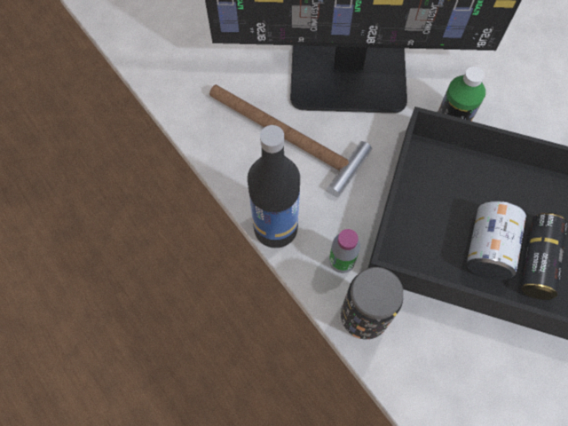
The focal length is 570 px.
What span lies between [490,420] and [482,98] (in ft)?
1.683

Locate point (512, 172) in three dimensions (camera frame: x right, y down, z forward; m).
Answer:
(0.405, -0.072, 1.023)

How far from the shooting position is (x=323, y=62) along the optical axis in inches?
43.79

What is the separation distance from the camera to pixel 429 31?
0.986 m

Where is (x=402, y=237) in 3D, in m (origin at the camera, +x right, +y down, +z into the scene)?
(0.200, 0.041, 0.974)

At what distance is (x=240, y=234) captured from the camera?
198.5 cm

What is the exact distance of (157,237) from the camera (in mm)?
1981

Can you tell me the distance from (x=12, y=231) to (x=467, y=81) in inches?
65.22

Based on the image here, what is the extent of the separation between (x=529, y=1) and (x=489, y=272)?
2.031ft

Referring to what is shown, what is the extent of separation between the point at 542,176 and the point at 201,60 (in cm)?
67.2

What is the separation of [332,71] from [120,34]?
1.434 ft

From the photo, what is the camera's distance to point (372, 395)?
88.0 centimetres

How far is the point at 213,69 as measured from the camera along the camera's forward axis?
111.9 centimetres

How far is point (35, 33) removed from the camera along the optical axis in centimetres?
234.5

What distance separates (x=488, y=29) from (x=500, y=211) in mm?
315

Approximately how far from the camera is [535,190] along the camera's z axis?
1008mm

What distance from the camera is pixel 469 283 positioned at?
941mm

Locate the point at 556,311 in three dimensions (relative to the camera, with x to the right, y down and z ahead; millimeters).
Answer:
(434, 158, 922)
